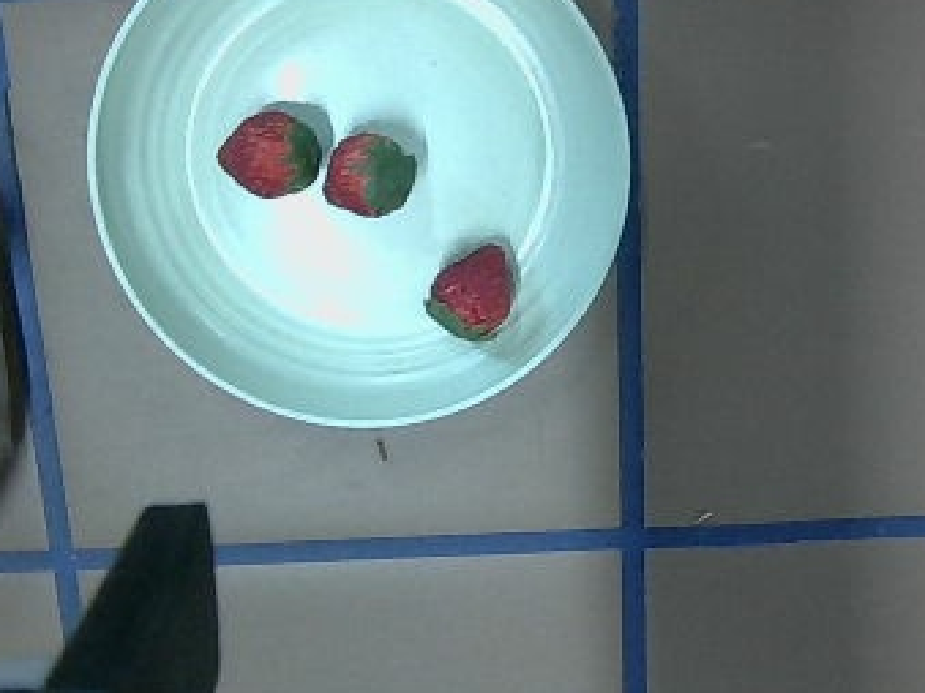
The left/right displacement of the plate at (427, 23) relative to the tool tip is 46 mm left.
The left/right displacement of the strawberries relative to the tool tip is 101 mm left.
The approach-axis offset between the TCP and the strawberries is 298 mm.
The fingertips would draw even with the plate after a forward move of 324 mm.
Viewed through the wrist-mounted camera, the plate is displaced vertically from the gripper's boresight by 45 mm up.
